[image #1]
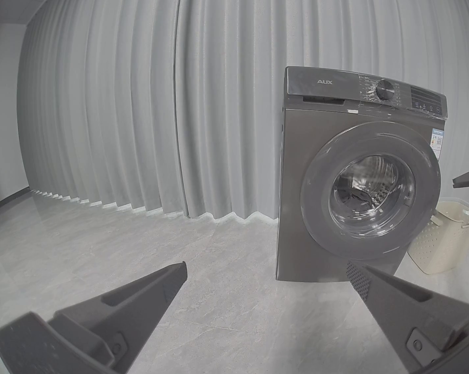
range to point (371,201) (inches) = 22.6
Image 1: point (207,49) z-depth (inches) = 32.7
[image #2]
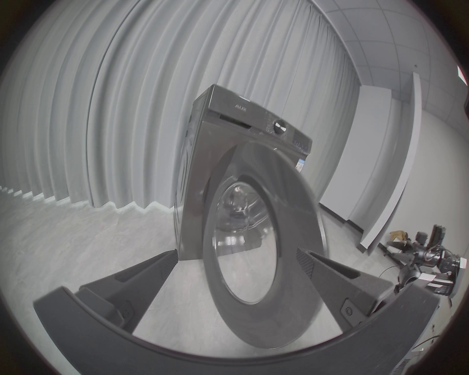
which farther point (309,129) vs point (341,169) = point (341,169)
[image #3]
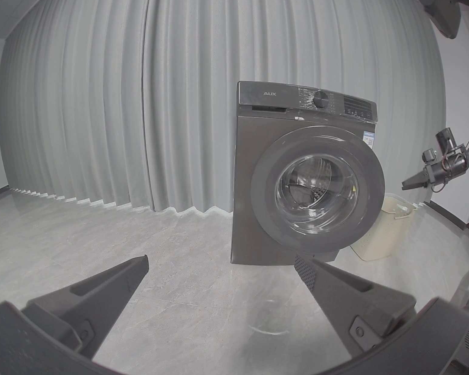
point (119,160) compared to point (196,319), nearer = point (196,319)
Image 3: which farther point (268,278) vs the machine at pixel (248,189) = point (268,278)
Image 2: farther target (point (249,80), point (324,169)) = point (324,169)
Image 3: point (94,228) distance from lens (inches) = 35.3
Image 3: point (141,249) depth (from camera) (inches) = 32.2
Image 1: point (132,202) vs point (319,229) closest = point (319,229)
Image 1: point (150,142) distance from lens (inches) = 46.1
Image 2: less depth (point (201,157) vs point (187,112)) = point (201,157)
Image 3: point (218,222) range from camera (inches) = 45.8
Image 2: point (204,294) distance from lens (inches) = 20.0
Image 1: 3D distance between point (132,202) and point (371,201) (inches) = 65.3
